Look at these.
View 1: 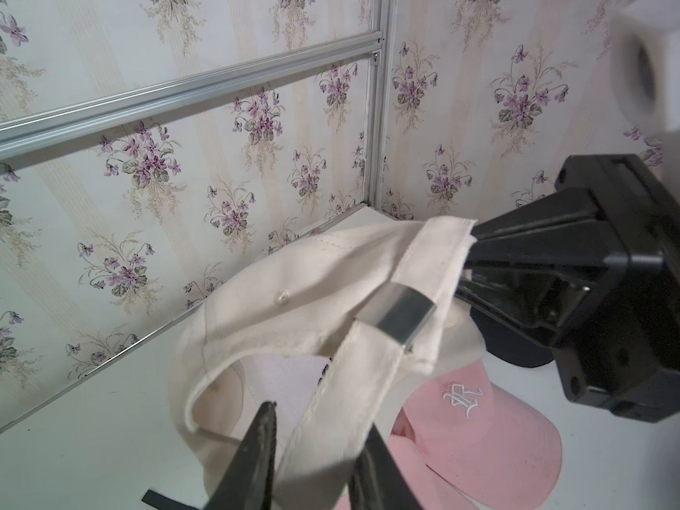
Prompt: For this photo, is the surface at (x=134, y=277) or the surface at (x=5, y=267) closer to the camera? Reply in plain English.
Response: Out of the surface at (x=134, y=277) and the surface at (x=5, y=267), closest to the camera is the surface at (x=5, y=267).

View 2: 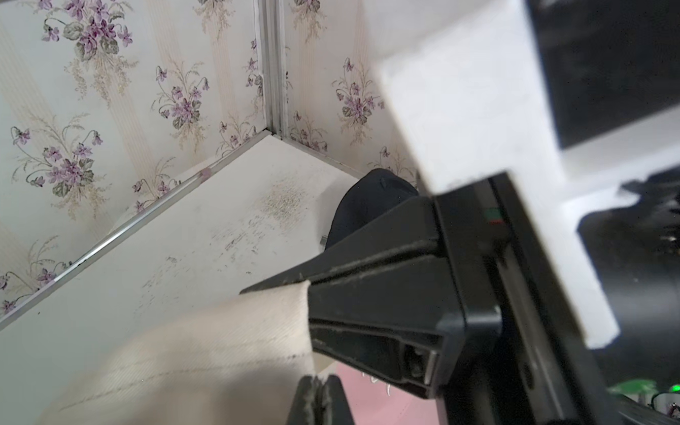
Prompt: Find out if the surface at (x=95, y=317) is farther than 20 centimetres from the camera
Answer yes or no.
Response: yes

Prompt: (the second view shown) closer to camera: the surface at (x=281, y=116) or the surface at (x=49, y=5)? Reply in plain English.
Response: When the surface at (x=281, y=116) and the surface at (x=49, y=5) are compared by distance to the camera, the closer is the surface at (x=49, y=5).

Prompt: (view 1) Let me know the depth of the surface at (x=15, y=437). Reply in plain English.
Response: The distance between the camera and the surface at (x=15, y=437) comes out to 41.2 centimetres.

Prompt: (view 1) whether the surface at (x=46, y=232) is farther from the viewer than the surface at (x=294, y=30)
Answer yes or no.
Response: no

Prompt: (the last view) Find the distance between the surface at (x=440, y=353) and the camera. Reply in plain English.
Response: Relative to the camera, the surface at (x=440, y=353) sits at a depth of 10.2 centimetres.

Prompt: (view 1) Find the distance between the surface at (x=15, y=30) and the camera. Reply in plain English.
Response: The camera is separated from the surface at (x=15, y=30) by 29.6 centimetres.

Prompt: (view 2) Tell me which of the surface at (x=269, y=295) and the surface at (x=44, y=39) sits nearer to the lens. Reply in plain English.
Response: For the surface at (x=269, y=295) versus the surface at (x=44, y=39), closer to the camera is the surface at (x=269, y=295).

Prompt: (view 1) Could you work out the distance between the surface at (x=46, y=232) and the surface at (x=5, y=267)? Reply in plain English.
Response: Between the surface at (x=46, y=232) and the surface at (x=5, y=267), the distance is 6.9 centimetres.

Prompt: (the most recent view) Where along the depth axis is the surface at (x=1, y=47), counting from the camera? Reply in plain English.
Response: Seen from the camera, the surface at (x=1, y=47) lies at a depth of 37.7 centimetres.

